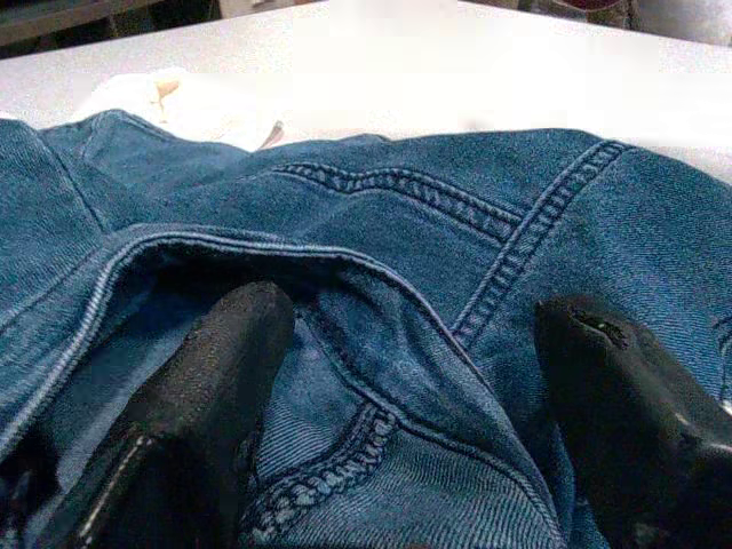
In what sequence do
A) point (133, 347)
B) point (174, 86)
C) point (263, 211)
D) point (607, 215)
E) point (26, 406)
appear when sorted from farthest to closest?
1. point (174, 86)
2. point (263, 211)
3. point (607, 215)
4. point (133, 347)
5. point (26, 406)

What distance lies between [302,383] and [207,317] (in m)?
0.035

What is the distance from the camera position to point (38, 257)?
109 mm

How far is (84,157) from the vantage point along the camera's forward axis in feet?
0.797

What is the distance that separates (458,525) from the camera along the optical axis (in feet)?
0.259

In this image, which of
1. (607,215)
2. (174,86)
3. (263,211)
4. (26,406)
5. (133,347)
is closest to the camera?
(26,406)

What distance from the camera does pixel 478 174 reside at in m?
0.143

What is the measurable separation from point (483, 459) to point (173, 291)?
7.5cm

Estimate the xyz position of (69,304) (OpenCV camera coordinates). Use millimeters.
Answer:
(-56, 5, 85)

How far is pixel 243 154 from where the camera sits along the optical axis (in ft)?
0.774

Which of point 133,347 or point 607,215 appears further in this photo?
point 607,215

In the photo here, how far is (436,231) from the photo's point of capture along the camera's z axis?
0.136 metres

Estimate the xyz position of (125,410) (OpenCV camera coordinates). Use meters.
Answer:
(-0.032, 0.018, 0.061)

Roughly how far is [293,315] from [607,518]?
69 mm

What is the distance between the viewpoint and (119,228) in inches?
4.83

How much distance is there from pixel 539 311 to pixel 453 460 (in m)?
0.034

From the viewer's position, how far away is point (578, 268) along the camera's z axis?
0.388ft

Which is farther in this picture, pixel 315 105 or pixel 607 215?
pixel 315 105

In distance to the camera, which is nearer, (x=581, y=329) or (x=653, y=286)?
(x=581, y=329)

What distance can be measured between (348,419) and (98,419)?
50 millimetres

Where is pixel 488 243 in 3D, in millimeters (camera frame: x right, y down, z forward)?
(33, -9, 130)

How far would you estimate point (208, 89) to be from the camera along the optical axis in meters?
0.345

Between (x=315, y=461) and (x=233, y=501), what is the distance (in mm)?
23
